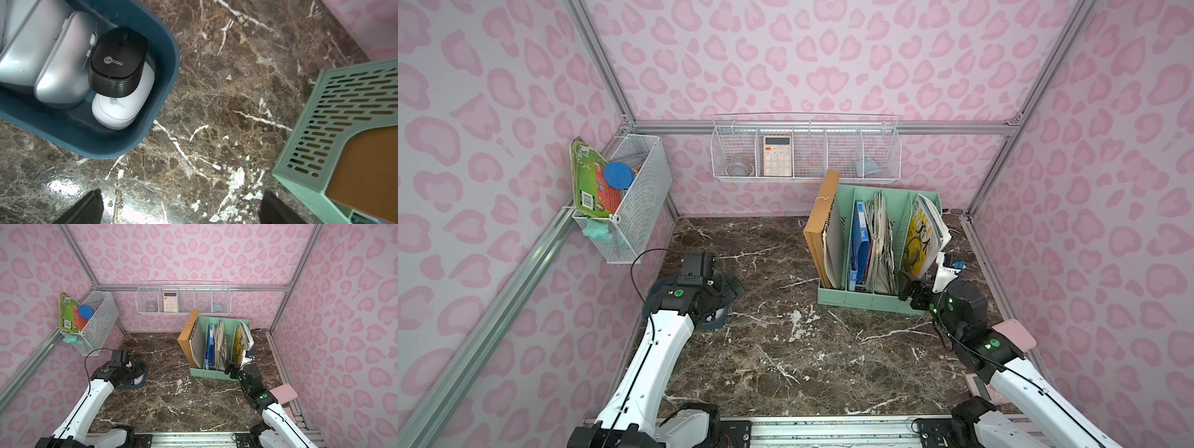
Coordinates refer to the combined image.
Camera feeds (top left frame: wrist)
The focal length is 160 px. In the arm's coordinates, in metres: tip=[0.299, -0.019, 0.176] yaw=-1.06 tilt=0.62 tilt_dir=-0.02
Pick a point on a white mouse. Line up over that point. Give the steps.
White mouse: at (123, 112)
Where the gripper would land: (142, 148)
Error right in the image ≈ -0.030 m
Error up in the image ≈ 0.050 m
Image right, in the arm's axes = (cos(yaw), sin(yaw)) = (cos(-1.06), sin(-1.06)) = (0.489, -0.872)
Image up, in the arm's axes = (-sin(yaw), cos(yaw)) = (0.872, 0.489)
Move = error right · image right + error up · image up = -0.030 · (0.489, -0.872) + 0.050 · (0.872, 0.489) = (0.029, 0.051) m
New position = tip + move = (0.299, -0.019) + (0.029, 0.051) = (0.328, 0.032) m
Distance to move = √(0.029² + 0.051²) = 0.059 m
Lined up before moving (within 0.02 m)? 0.059 ≥ 0.02, so no
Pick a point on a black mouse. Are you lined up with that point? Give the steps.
Black mouse: at (118, 59)
Where the gripper would land: (142, 148)
Error right in the image ≈ -0.037 m
Error up in the image ≈ 0.108 m
Image right, in the arm's axes = (cos(yaw), sin(yaw)) = (cos(-1.06), sin(-1.06)) = (0.489, -0.872)
Image up, in the arm's axes = (-sin(yaw), cos(yaw)) = (0.872, 0.489)
Move = error right · image right + error up · image up = -0.037 · (0.489, -0.872) + 0.108 · (0.872, 0.489) = (0.076, 0.085) m
New position = tip + move = (0.299, -0.019) + (0.076, 0.085) = (0.375, 0.066) m
Distance to move = √(0.076² + 0.085²) = 0.114 m
Lined up (within 0.02 m)? 0.114 ≥ 0.02, so no
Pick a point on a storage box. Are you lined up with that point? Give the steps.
Storage box: at (166, 43)
Where the gripper would land: (142, 148)
Error right in the image ≈ 0.021 m
Error up in the image ≈ 0.134 m
Image right, in the arm's axes = (cos(yaw), sin(yaw)) = (cos(-1.06), sin(-1.06)) = (0.489, -0.872)
Image up, in the arm's axes = (-sin(yaw), cos(yaw)) = (0.872, 0.489)
Move = error right · image right + error up · image up = 0.021 · (0.489, -0.872) + 0.134 · (0.872, 0.489) = (0.127, 0.047) m
New position = tip + move = (0.299, -0.019) + (0.127, 0.047) = (0.426, 0.028) m
Distance to move = √(0.127² + 0.047²) = 0.135 m
Lined up (within 0.02 m)? 0.135 ≥ 0.02, so no
